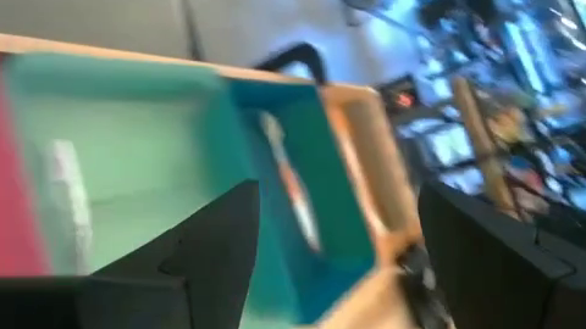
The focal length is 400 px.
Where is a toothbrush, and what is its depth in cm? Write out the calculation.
Pixel: (274, 130)
Edge pixels: (266, 112), (319, 250)
Apparent size = sqrt((319 - 266)^2 + (250 - 112)^2) = 148 px
Actual size ≈ 19.2 cm
Depth = focal length * actual size / apparent size = 400 * 19.2 / 148 = 51.9 cm
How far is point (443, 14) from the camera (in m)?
4.005
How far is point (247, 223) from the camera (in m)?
0.086
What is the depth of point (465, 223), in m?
0.081
